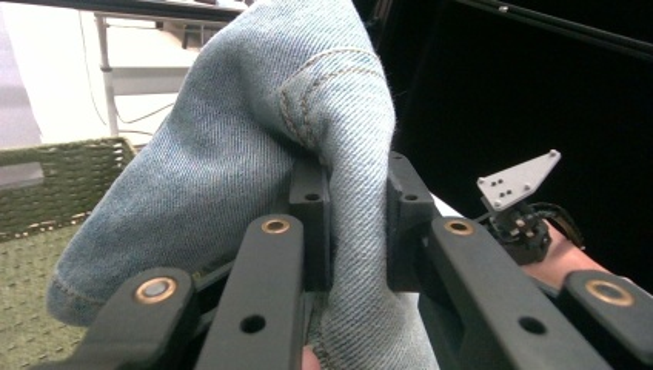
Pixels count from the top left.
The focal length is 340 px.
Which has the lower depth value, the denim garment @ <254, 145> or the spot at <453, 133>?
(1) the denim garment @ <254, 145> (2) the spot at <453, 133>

1

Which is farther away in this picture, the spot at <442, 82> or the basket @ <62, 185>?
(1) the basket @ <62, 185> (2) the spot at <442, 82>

2

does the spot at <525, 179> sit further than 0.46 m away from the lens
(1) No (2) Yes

1

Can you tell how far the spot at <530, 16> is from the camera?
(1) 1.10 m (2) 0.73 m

1

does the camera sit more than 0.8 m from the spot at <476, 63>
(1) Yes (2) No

1

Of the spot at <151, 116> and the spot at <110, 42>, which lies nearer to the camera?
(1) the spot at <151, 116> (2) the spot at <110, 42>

2

